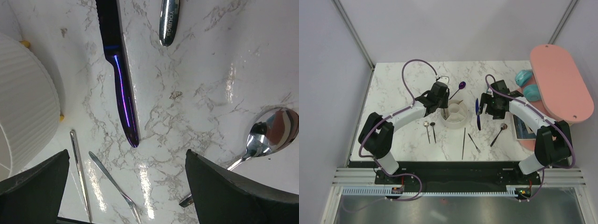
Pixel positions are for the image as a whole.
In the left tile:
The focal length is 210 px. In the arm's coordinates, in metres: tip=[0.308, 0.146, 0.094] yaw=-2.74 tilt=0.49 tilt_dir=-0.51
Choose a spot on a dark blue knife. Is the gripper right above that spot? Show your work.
Dark blue knife: pixel (121, 79)
Spot straight below the gripper: (150, 111)
Offset right in the image ≈ -0.030 m
Offset up in the image ≈ 0.034 m
Image right, in the arm's axes = (cos(yaw), sin(yaw)) = (cos(-2.74), sin(-2.74)) = (-0.920, -0.391)
Image up, in the arm's axes = (-sin(yaw), cos(yaw)) = (0.391, -0.920)
Move = offset right × image right + offset up × image up = -0.030 × (-0.920, -0.391) + 0.034 × (0.391, -0.920) = (0.041, -0.020) m
Target = tip + move = (0.308, 0.146) + (0.041, -0.020) = (0.349, 0.126) m
Distance to move = √(0.041² + (-0.020)²) = 0.046 m
Lined up (within 0.02 m)? 0.046 ≥ 0.02, so no
